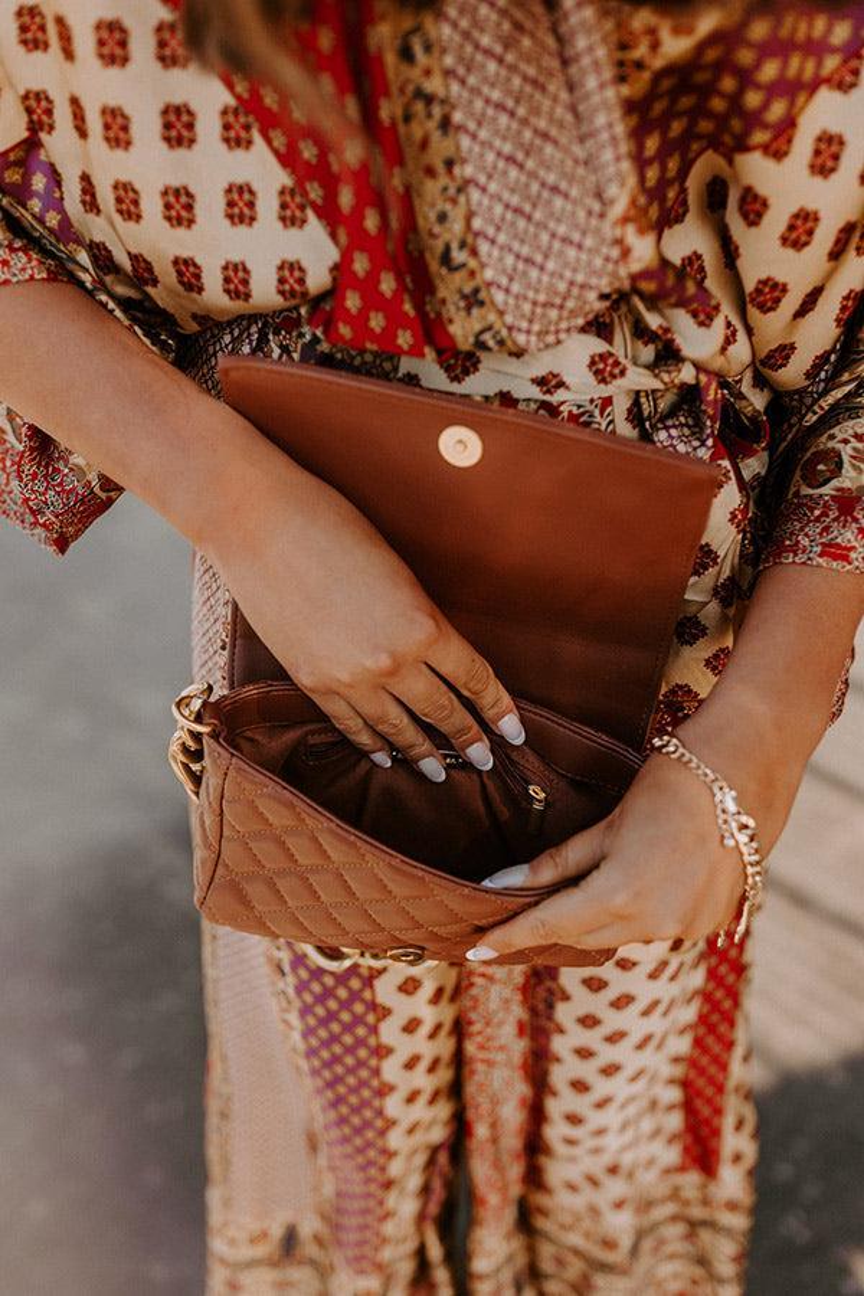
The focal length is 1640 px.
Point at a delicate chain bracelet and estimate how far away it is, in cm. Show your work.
Pixel: (726, 825)
Edge pixels: (668, 733), (758, 906)
Span in the image = √((758 − 668)² + (906 − 733)²) = 195 px
Real span ≈ 8.6 cm
Distance from the camera = focal length × real span / span in the image = 1640 × 8.6 / 195 = 72.3 cm
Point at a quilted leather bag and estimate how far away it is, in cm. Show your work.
Pixel: (529, 625)
Edge pixels: (308, 949), (563, 426)
Span in the image = √((563 − 308)² + (949 − 426)²) = 582 px
Real span ≈ 26.9 cm
Distance from the camera = focal length × real span / span in the image = 1640 × 26.9 / 582 = 75.8 cm
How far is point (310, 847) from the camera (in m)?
0.748
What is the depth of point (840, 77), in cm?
67.3
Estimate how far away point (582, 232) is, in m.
0.673
